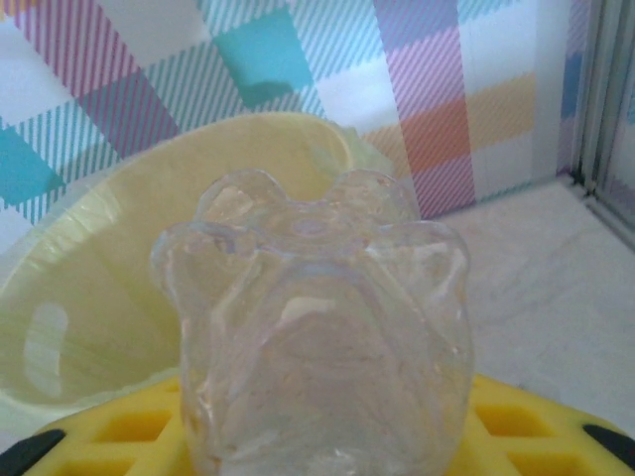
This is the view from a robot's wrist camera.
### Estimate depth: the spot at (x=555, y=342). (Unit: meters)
0.412 m

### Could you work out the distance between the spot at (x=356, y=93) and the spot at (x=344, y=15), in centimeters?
8.9 cm

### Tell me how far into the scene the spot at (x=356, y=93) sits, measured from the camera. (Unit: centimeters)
47.9 cm

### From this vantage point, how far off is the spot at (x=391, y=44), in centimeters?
44.6 cm

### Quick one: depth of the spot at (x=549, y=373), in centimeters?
39.3 cm

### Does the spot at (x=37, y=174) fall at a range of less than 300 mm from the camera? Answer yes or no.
no

